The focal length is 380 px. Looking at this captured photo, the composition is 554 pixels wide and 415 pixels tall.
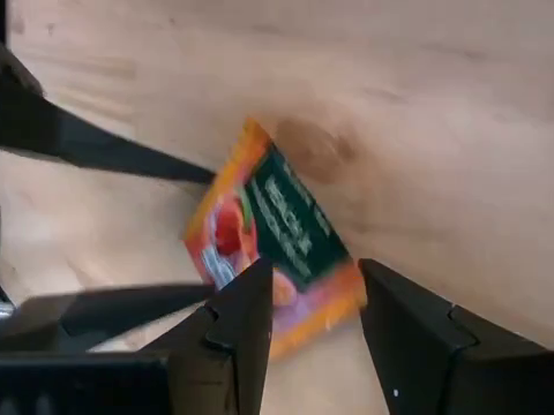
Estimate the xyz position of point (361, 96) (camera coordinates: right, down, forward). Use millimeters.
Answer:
(23, -30, 101)

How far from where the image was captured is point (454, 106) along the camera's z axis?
8.6 centimetres

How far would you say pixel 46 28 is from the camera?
22.6 cm

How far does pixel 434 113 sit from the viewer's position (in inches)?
3.50

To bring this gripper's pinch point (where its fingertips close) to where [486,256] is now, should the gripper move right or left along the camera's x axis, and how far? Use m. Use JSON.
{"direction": "right", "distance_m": 0.035}

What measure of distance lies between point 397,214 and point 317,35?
0.056 metres

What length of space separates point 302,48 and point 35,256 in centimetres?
28.4

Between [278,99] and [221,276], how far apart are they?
0.230 ft

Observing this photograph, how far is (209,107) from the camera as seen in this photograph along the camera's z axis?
0.141 meters

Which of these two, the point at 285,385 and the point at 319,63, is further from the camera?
the point at 285,385

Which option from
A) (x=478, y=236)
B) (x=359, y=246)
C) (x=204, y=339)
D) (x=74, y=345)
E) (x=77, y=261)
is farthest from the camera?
(x=77, y=261)

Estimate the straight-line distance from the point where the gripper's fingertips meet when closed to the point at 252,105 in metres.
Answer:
0.060

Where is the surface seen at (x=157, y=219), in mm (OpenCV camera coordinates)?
(-55, 6, 175)

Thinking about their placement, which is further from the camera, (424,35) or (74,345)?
(74,345)

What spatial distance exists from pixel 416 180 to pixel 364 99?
2.6 cm

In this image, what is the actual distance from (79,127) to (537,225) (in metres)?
0.138

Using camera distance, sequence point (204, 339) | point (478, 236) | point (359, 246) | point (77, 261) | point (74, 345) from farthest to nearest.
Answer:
point (77, 261) → point (74, 345) → point (359, 246) → point (478, 236) → point (204, 339)

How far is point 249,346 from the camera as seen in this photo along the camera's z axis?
0.229 feet

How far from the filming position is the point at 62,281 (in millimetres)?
263

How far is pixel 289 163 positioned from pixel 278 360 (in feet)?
0.232

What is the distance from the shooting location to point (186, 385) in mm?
38

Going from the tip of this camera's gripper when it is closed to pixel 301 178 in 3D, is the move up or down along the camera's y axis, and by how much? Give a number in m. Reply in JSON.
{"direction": "up", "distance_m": 0.028}

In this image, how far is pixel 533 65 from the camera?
7.5 centimetres

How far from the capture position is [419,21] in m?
0.088

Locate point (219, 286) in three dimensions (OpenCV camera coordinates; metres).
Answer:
(-0.023, 0.031, 0.149)

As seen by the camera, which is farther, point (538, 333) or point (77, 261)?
point (77, 261)

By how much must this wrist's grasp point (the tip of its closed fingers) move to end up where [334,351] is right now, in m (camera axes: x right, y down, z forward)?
(0.005, 0.027, 0.008)
